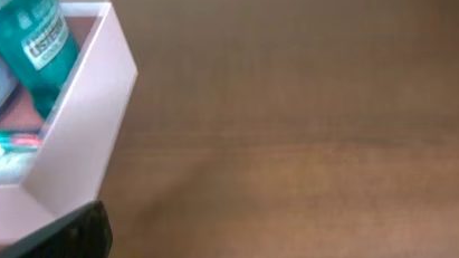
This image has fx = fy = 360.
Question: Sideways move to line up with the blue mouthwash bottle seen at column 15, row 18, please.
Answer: left 20.6 centimetres

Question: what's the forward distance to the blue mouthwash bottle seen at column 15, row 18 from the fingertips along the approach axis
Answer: 19.7 centimetres

